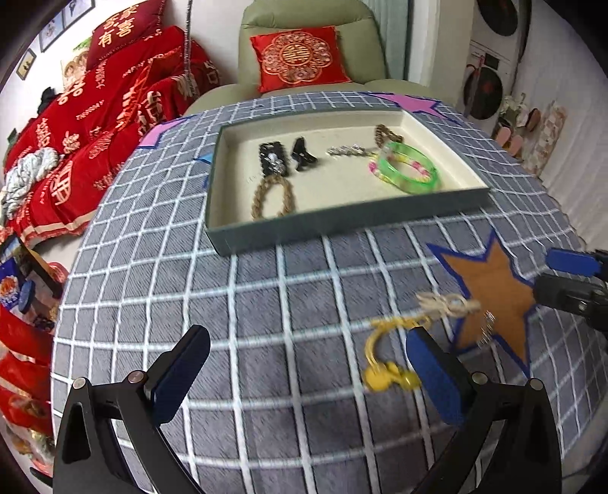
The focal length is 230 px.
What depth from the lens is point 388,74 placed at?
93.9 cm

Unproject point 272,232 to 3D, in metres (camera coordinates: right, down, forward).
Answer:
(-0.026, -0.021, 0.177)

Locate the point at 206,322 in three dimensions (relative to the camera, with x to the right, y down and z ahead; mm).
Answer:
(-74, 46, 158)

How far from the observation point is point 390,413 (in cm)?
11.8

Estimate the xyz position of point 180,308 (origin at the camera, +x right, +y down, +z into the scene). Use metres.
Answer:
(-0.100, 0.038, 0.164)

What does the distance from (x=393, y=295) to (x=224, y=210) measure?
165 millimetres

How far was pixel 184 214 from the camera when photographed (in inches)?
8.81

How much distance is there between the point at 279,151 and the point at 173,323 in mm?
220

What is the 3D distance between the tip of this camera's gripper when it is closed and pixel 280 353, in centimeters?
3.4

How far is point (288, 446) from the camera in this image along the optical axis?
4.33 inches

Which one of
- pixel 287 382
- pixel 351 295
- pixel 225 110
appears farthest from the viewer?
pixel 225 110

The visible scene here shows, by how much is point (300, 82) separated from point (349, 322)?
40.31 inches

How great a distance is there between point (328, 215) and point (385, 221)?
0.190 feet

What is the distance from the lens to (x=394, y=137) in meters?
0.276

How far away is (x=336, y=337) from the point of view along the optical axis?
15.0cm

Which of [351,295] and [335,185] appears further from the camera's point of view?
[335,185]

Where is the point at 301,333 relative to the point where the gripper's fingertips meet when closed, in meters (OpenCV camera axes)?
(-0.004, 0.014, 0.022)

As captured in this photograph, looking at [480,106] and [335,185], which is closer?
[335,185]

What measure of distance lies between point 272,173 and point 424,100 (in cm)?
50.9

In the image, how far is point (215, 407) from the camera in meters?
0.123

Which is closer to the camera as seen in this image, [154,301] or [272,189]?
[154,301]

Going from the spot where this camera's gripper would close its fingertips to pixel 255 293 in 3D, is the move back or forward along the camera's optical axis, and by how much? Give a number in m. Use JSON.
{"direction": "forward", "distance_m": 0.038}

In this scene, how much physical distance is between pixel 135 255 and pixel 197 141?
9.09 inches

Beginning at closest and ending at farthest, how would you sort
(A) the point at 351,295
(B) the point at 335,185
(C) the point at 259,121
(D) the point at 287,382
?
(D) the point at 287,382, (A) the point at 351,295, (B) the point at 335,185, (C) the point at 259,121

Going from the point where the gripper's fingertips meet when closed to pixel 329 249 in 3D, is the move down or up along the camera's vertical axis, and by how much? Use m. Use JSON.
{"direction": "up", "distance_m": 0.043}

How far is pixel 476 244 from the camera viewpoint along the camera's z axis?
0.187m

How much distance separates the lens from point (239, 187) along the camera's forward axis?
0.771 ft
